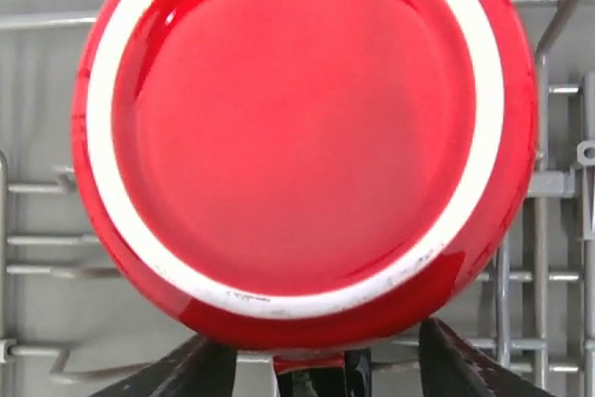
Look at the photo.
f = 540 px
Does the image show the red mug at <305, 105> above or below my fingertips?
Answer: Above.
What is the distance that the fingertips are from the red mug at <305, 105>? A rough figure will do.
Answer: 0.07 m.
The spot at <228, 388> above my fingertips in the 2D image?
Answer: No.
